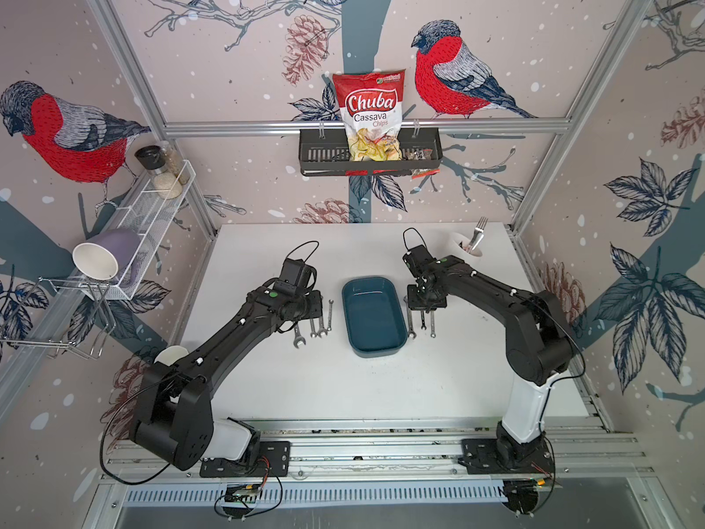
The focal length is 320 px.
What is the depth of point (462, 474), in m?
0.727
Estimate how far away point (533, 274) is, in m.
1.152
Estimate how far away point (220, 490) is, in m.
0.716
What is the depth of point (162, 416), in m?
0.442
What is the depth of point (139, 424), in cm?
43.8
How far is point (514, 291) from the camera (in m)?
0.554
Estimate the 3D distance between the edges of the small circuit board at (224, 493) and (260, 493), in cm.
8.3
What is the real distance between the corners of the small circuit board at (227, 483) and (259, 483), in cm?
7.8
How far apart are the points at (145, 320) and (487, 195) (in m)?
1.202
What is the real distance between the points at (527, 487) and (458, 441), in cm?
15.9
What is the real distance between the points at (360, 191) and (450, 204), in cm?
35.1
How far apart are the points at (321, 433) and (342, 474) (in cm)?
10.8
